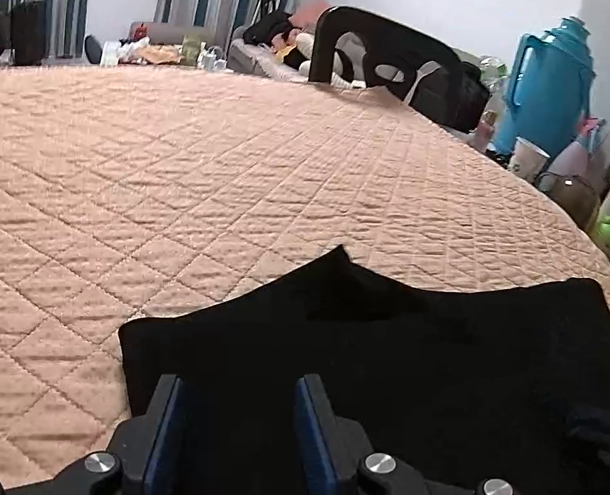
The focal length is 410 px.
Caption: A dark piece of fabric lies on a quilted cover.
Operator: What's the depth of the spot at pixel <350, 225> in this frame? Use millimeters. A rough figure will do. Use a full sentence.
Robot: Judging by eye, the spot at pixel <350, 225> is 317 millimeters from the camera.
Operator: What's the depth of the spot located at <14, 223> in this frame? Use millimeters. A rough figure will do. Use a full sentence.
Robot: The spot located at <14, 223> appears at a camera distance of 204 millimeters.
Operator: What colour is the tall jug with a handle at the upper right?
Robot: The tall jug is blue.
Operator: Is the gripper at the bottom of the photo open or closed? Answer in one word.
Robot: Open
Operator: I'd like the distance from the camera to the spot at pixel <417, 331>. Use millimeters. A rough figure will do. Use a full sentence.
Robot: In this image, the depth of the spot at pixel <417, 331> is roughly 211 millimeters.
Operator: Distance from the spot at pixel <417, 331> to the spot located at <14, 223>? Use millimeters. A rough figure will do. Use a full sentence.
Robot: The straight-line distance between the spot located at <14, 223> and the spot at pixel <417, 331> is 249 millimeters.
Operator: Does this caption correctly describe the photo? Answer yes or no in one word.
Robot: Yes
